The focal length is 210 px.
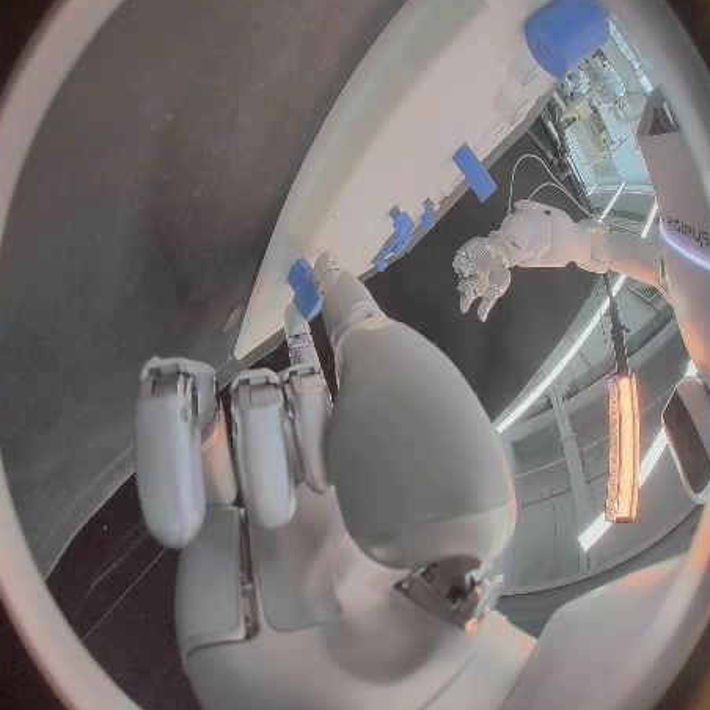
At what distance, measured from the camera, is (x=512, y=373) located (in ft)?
3.682

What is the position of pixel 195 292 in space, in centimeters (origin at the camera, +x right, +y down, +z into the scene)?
(-6.6, -2.0, 7.2)

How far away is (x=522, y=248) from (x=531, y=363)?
1.164 meters

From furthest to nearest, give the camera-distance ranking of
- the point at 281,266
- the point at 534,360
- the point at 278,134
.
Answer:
the point at 534,360, the point at 281,266, the point at 278,134

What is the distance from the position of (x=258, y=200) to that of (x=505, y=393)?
4.992ft

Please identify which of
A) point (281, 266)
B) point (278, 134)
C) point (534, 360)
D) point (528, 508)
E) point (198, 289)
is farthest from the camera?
point (528, 508)

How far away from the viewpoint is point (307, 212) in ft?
0.249

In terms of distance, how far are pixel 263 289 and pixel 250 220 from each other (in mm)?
46

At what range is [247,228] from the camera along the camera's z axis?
0.070m

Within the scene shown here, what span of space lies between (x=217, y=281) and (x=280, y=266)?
3.4 centimetres

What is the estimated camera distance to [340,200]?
73mm

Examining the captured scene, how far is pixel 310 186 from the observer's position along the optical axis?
6.9cm

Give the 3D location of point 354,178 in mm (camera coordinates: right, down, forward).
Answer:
(0, -52, 67)

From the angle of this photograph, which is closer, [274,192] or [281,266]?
[274,192]

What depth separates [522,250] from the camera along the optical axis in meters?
0.297

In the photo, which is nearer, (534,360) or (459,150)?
(459,150)

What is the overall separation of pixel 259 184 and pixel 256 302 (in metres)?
0.072

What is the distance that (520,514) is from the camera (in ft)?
6.070

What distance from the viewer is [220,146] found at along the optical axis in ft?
0.121

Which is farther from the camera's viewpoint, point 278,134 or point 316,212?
point 316,212

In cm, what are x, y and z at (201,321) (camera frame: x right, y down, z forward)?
(-7.7, -1.3, 9.0)

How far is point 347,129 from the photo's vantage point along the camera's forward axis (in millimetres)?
54

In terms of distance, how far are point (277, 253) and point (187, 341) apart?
0.061m
